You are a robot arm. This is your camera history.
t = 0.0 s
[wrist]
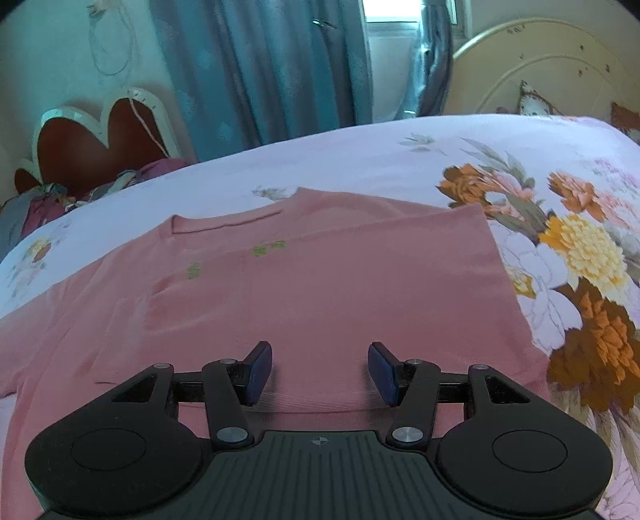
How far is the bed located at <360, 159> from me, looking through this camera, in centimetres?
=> 38.1
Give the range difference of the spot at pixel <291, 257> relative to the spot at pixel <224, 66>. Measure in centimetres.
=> -67.2
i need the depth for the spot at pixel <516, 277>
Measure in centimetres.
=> 21.7
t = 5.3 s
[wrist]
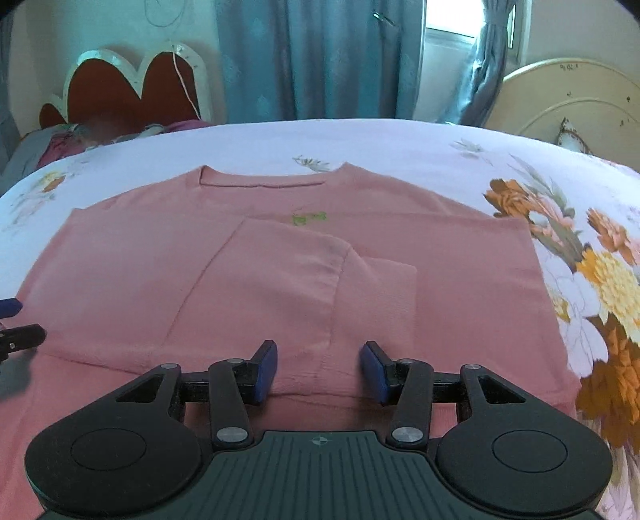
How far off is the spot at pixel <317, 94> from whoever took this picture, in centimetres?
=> 108.7
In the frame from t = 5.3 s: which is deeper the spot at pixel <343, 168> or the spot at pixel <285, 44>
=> spot at pixel <285, 44>
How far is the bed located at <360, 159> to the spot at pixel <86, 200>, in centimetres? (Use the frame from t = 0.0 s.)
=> 146.9
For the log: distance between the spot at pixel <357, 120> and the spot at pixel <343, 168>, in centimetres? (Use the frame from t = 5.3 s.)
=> 19.3
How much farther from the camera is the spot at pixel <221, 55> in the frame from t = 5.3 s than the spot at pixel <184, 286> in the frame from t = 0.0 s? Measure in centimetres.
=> 69.0
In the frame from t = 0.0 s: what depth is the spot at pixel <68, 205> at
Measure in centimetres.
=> 109.8
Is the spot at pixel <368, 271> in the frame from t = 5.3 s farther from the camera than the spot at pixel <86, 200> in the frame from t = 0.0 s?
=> no
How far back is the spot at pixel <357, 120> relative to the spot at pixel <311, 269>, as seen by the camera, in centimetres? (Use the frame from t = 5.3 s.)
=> 22.4
